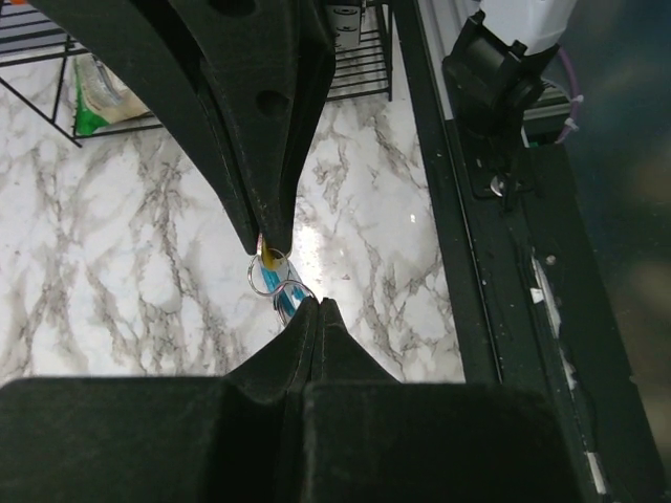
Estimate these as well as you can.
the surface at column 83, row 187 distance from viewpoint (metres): 0.538
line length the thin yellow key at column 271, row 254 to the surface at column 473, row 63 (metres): 0.322
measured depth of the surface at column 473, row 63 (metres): 0.381
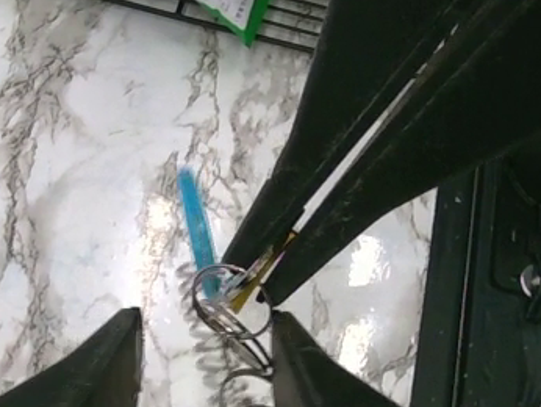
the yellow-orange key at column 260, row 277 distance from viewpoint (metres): 0.126
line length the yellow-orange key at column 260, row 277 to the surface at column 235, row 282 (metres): 0.006
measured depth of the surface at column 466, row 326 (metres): 0.460
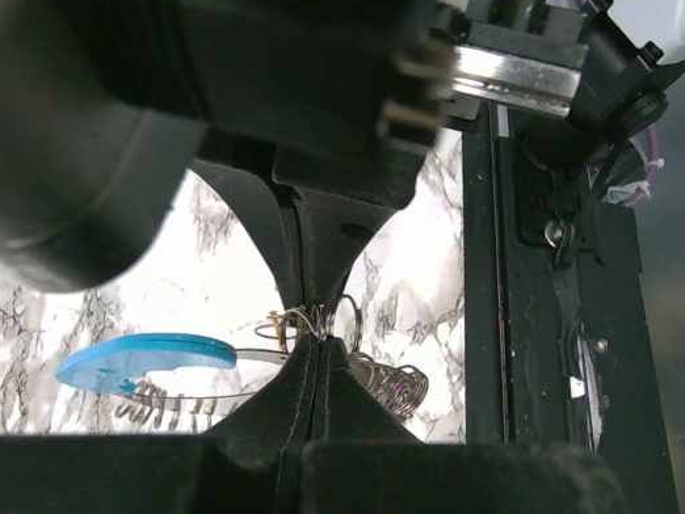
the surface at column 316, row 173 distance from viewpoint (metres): 0.078
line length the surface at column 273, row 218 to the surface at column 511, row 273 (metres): 0.339
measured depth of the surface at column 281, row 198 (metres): 0.113
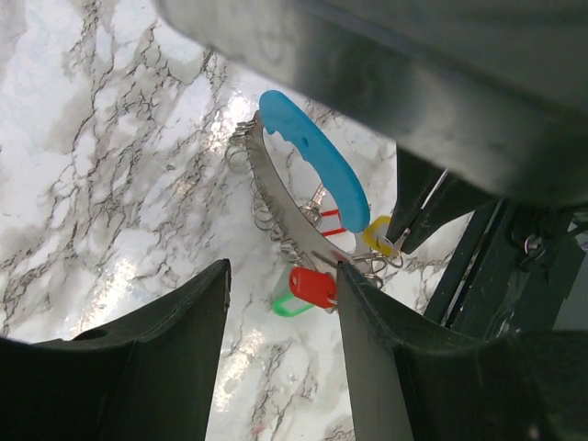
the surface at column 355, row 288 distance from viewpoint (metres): 0.112
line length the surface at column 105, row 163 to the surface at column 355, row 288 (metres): 0.247
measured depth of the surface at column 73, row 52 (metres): 0.278
